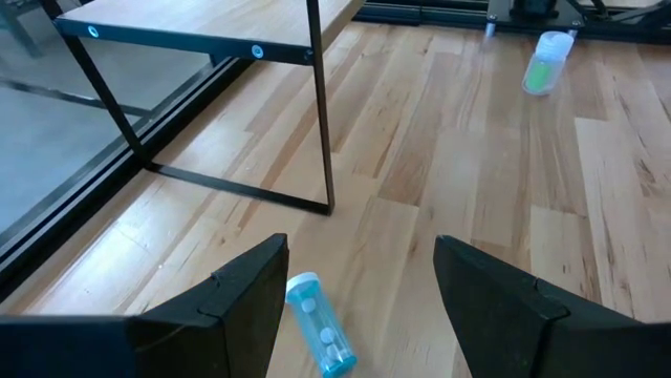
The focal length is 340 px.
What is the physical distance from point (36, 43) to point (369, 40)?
10.962 ft

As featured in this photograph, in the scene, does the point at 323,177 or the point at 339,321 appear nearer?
the point at 339,321

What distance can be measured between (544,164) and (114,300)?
0.372 m

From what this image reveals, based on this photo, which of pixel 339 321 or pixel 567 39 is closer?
pixel 339 321

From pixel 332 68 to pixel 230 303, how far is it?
430 millimetres

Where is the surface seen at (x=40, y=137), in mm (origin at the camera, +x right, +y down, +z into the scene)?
(-1626, -299, 1838)

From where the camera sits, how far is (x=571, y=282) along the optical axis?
0.763ft

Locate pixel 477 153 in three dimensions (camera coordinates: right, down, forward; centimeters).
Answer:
(13.4, -3.6, 32.5)

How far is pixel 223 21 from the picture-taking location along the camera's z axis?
0.683ft

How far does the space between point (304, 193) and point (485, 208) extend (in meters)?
0.154

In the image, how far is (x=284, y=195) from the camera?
0.985 feet

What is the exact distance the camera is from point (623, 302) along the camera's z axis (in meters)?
0.221

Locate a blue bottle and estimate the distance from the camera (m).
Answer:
(317, 326), 0.210 m

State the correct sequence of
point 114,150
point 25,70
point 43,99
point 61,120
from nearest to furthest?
point 114,150 → point 61,120 → point 43,99 → point 25,70

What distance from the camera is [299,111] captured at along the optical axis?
15.24 inches

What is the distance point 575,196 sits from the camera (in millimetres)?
283

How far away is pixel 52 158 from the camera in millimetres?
1710

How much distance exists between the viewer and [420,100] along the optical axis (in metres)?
0.390
